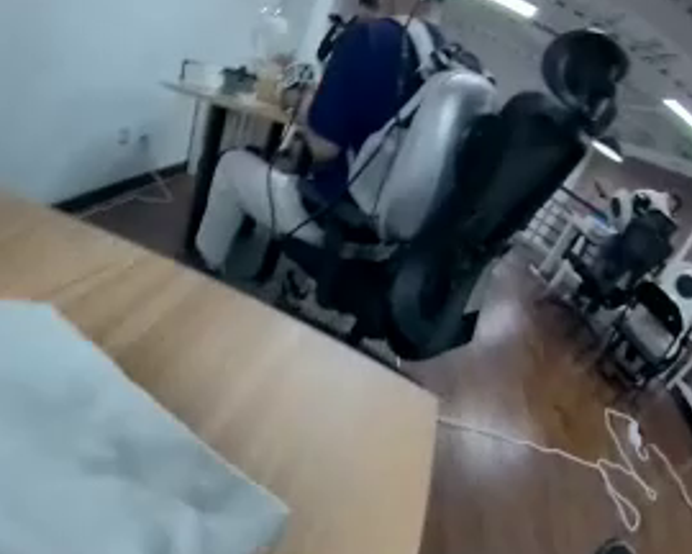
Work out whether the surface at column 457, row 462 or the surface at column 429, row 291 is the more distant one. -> surface at column 457, row 462
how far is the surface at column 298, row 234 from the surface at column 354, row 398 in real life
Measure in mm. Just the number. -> 999
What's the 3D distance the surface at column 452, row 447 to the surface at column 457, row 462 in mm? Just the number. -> 73
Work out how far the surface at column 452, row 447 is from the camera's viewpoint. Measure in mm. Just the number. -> 1548
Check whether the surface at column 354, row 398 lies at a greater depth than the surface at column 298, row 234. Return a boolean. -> false
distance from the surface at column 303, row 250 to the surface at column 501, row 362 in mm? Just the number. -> 1659
